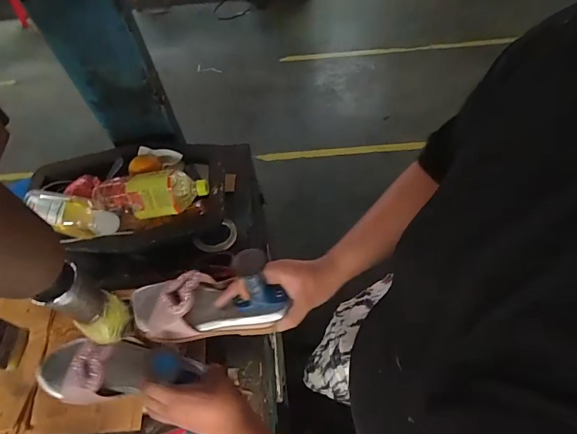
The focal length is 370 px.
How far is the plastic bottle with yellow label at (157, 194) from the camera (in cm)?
74.2
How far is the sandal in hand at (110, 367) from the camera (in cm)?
53.4
